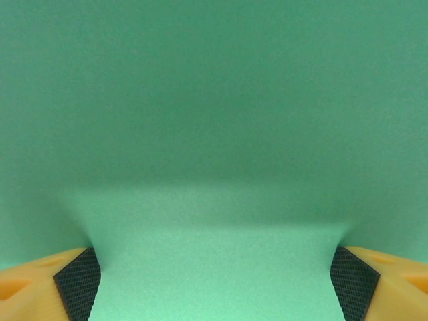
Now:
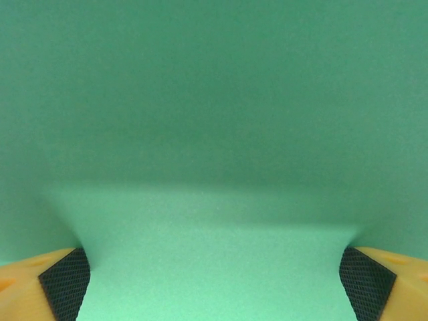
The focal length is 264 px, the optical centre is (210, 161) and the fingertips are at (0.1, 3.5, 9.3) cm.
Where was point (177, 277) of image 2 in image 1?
[180, 282]
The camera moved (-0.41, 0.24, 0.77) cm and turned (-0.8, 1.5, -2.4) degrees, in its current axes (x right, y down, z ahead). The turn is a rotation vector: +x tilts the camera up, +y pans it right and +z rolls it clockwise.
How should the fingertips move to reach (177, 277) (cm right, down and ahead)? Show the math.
Same point in image 1: (180, 282)
Lens distortion: small
Without the rotation = (180, 282) rotated by (0.8, -1.5, 2.4) degrees = (168, 276)
Shift in x = 168 - 177 = -9 px, too small to triangulate
Depth by eye: about 9.6 cm
Right of the camera = (x - centre x) * depth / focal length = (177 - 210) * 9.6 / 264 = -1.2 cm
Down from the camera = (y - centre y) * depth / focal length = (277 - 161) * 9.6 / 264 = 4.2 cm
From the fingertips = (right, down, depth) - fingertips = (-1.2, 4.2, 9.6) - (0.1, 3.5, 9.3) = (-1.3, 0.7, 0.3) cm
Between the fingers? yes
